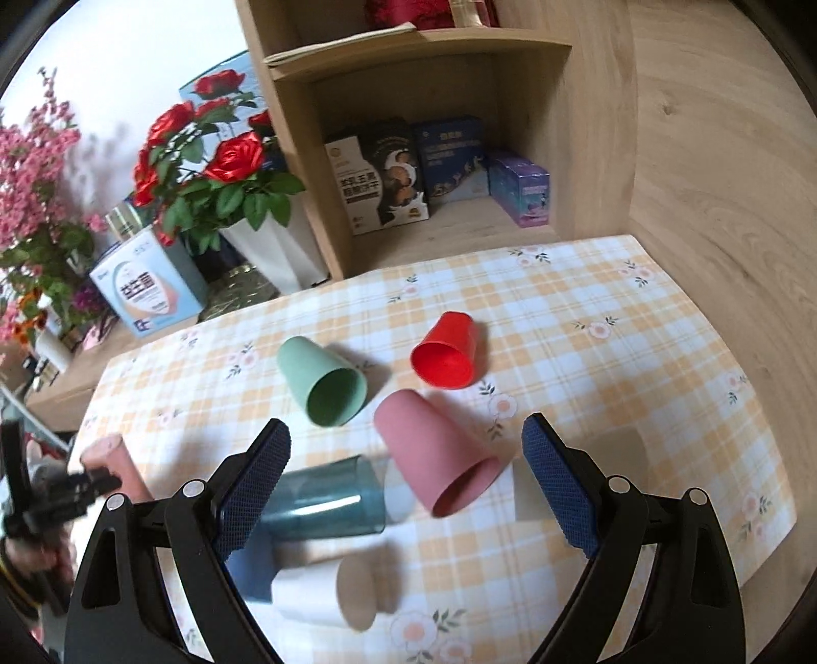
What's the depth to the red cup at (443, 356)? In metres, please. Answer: 0.34 metres
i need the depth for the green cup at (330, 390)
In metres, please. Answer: 0.34 metres
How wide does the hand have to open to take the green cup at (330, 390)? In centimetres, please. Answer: 6 centimetres
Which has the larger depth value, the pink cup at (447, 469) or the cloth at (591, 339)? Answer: The cloth
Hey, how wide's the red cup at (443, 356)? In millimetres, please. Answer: 61 millimetres
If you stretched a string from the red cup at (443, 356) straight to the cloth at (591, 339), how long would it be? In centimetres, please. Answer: 18 centimetres
